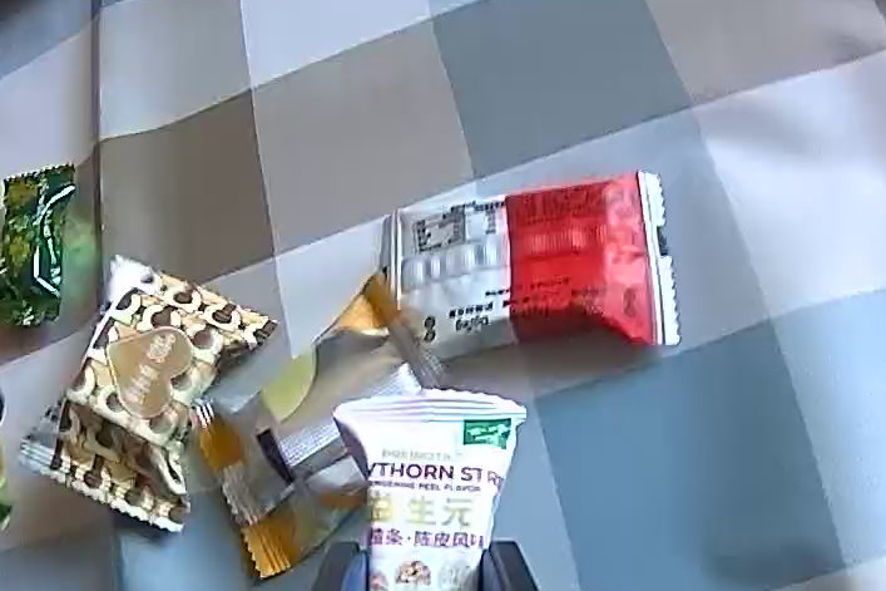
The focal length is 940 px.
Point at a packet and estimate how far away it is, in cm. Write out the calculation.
Position in the image: (480, 274)
Endpoints: (395, 292), (669, 257)
Size in the image = √((669 - 395)² + (292 - 257)²) = 276 px
True size ≈ 7.2 cm
Depth = focal length × true size / size in the image = 940 × 7.2 / 276 = 24.5 cm
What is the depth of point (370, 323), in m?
0.240
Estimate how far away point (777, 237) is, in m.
0.225
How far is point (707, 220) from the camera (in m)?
0.233
